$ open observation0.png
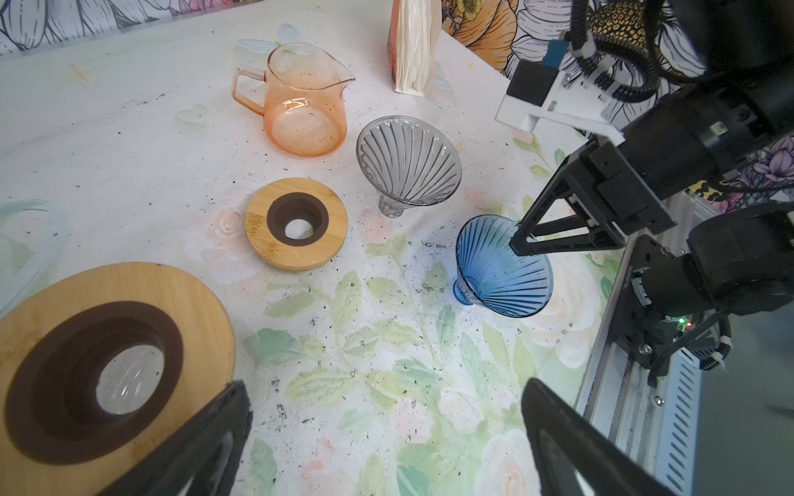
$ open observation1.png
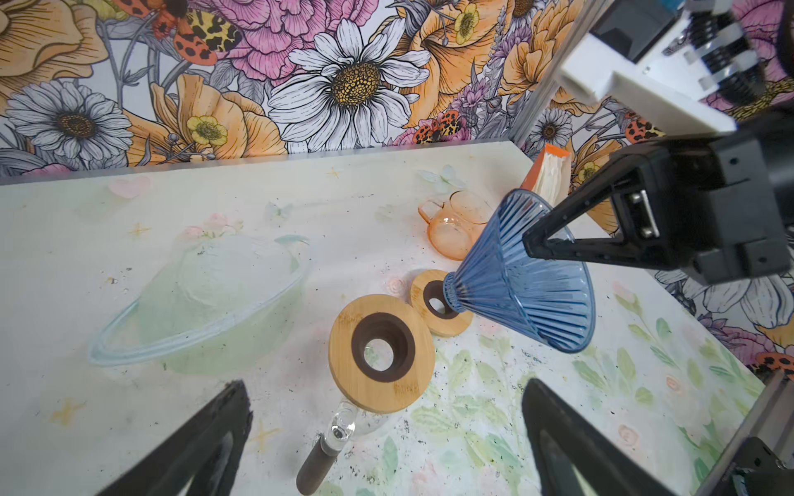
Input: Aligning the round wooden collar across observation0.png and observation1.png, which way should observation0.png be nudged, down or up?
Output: Down.
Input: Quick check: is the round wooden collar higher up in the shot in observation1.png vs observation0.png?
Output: No.
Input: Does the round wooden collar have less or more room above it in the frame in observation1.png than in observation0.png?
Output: More.
